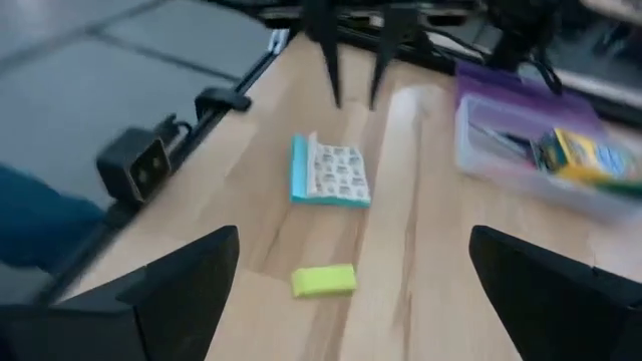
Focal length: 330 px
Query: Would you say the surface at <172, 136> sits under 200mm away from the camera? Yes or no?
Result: No.
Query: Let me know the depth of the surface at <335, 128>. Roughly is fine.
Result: Around 393mm.
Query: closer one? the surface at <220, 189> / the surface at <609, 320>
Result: The surface at <609, 320>.
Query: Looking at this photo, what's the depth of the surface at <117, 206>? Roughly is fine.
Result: Around 261mm.
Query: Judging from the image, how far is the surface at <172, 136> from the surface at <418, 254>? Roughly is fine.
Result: Around 247mm.
